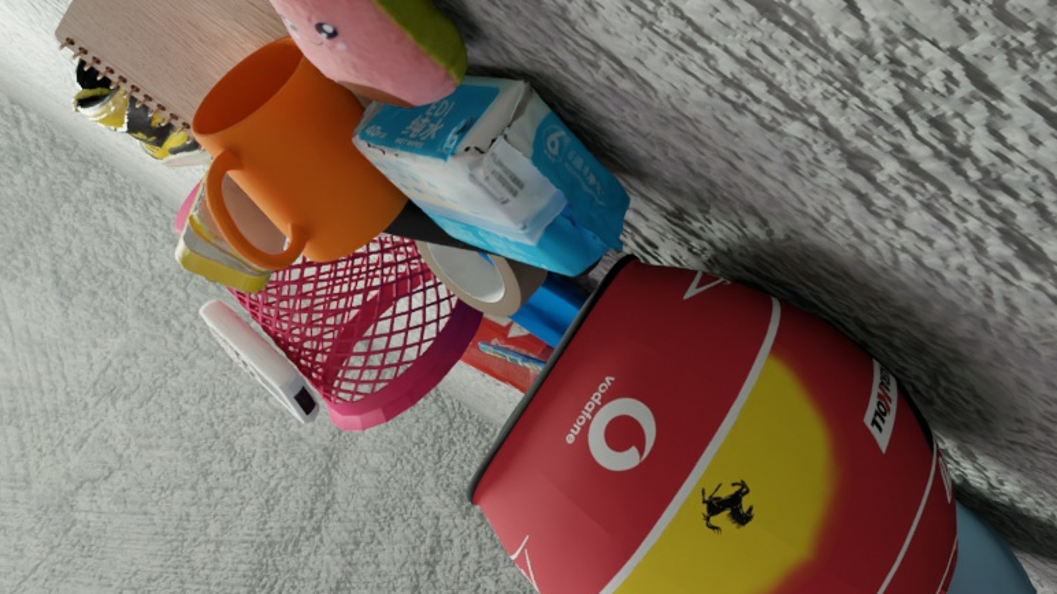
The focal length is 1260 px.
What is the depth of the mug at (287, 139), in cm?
66.1
